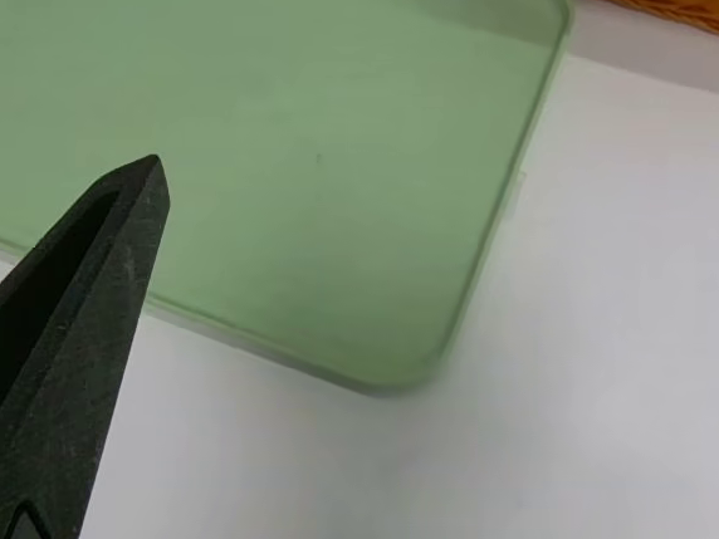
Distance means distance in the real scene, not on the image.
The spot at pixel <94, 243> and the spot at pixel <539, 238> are 13.4 inches apart.
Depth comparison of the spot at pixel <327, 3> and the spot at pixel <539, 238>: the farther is the spot at pixel <327, 3>.
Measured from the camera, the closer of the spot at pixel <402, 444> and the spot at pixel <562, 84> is the spot at pixel <402, 444>.
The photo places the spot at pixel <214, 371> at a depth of 16.2 inches.
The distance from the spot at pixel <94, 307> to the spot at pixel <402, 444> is 11.9 inches.
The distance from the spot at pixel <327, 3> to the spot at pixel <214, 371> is 9.3 inches.
